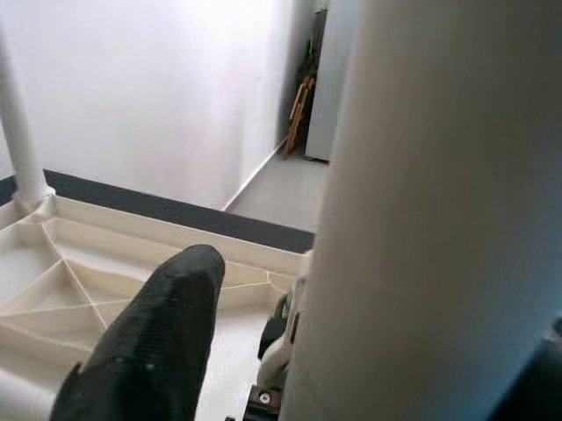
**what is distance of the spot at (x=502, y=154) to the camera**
It's roughly 4.3 centimetres from the lens.

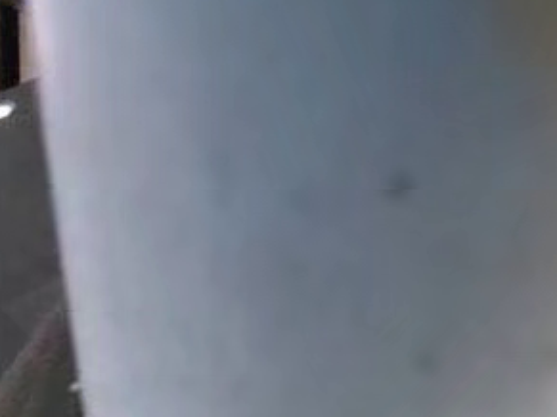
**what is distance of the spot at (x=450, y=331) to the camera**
It's roughly 5.4 centimetres from the lens.

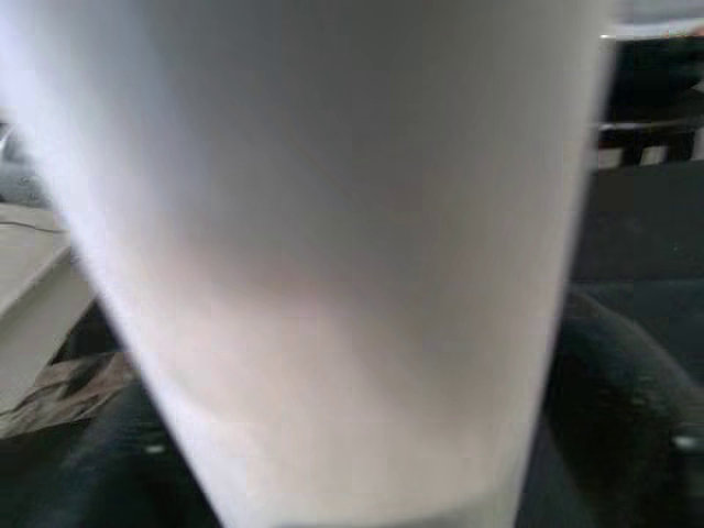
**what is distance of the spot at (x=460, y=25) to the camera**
It's roughly 3.8 centimetres from the lens.

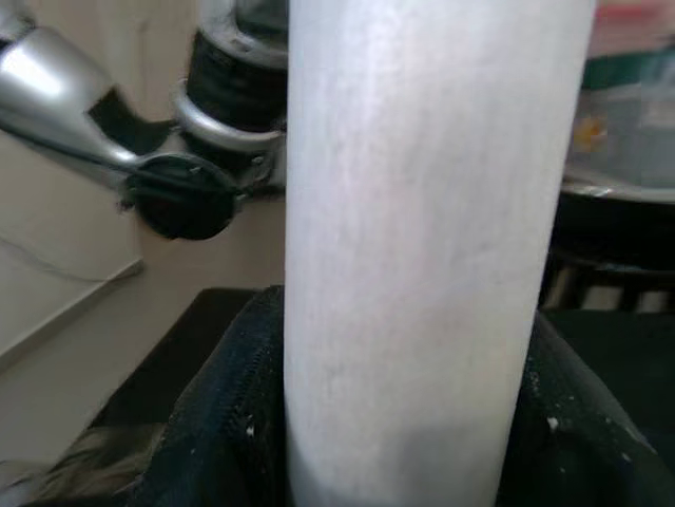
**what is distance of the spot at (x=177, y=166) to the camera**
It's roughly 28.7 centimetres from the lens.

